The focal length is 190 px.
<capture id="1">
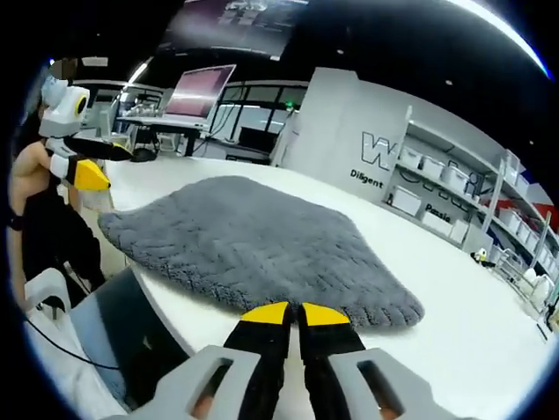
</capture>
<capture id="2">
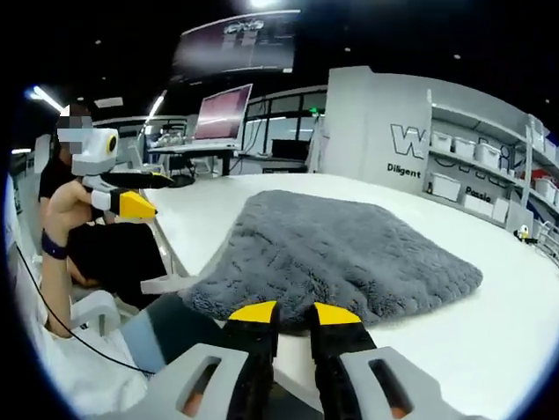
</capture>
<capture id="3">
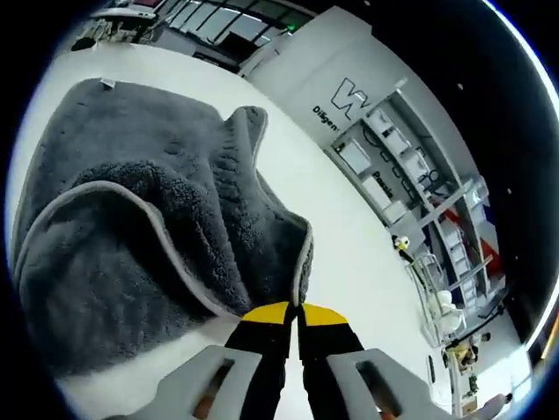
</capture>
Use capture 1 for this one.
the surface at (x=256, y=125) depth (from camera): 13.2 feet
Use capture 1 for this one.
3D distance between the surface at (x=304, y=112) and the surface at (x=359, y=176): 4.5 feet
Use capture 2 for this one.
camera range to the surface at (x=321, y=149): 9.1 feet
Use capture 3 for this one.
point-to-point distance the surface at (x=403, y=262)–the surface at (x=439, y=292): 1.1 feet
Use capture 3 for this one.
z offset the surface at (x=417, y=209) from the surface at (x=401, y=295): 6.1 feet
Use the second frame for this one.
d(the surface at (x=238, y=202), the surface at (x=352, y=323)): 1.2 feet
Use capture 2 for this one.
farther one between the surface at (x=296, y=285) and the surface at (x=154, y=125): the surface at (x=154, y=125)
